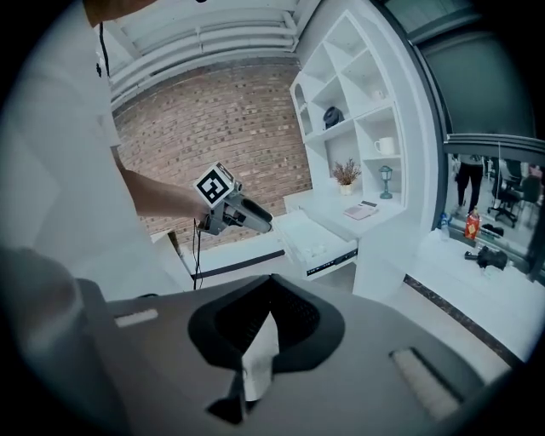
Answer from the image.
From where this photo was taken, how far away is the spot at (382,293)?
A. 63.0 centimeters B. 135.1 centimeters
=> A. 63.0 centimeters
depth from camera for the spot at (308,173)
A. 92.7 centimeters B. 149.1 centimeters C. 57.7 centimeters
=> B. 149.1 centimeters
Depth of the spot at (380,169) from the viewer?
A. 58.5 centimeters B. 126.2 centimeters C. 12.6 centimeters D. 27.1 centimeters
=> A. 58.5 centimeters
